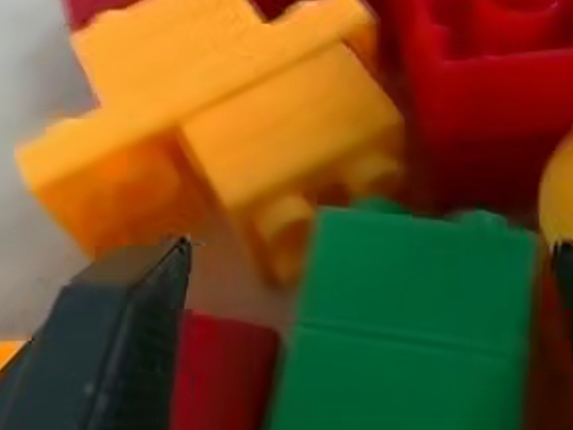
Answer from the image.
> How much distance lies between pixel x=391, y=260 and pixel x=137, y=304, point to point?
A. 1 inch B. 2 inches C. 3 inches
B
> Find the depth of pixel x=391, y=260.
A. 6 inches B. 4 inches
B
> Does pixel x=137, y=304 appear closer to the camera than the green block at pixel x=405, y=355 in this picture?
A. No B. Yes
B
